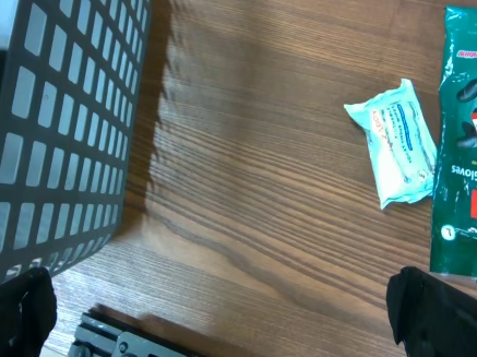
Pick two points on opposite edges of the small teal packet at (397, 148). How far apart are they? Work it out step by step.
Actual size ~ 11.4 cm
Endpoints: (378, 95), (416, 200)
Size in pixels = sqrt((416 - 378)**2 + (200 - 95)**2) = 112 px
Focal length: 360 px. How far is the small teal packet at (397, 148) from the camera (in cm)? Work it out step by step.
Distance = focal length * actual size / size in pixels = 360 * 11.4 / 112 = 36.6 cm
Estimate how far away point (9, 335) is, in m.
0.08
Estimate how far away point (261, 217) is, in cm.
39.9
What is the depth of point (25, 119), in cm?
19.1
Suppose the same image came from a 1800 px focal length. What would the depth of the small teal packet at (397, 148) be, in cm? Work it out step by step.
Distance = focal length * actual size / size in pixels = 1800 * 11.4 / 112 = 183.2 cm
